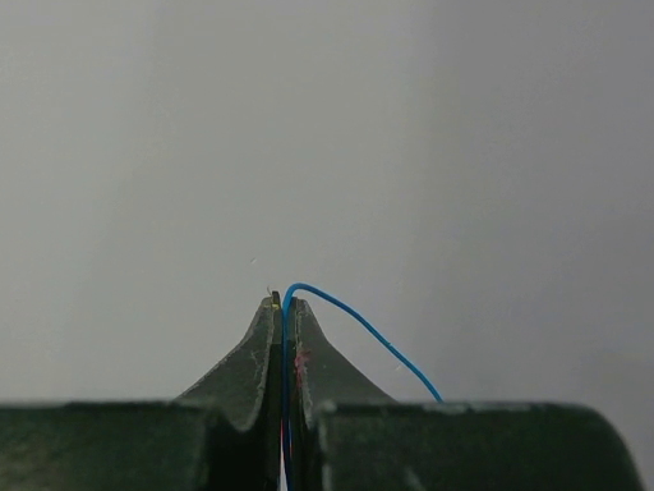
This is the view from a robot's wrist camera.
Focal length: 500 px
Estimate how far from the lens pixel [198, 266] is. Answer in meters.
0.305 m
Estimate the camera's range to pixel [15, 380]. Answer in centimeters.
31.8 cm
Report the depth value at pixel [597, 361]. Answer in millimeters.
329 mm
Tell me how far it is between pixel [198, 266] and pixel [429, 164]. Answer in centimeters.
15.2 cm
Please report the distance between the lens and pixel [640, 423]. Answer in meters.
0.341 m
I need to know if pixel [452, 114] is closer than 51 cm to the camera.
yes
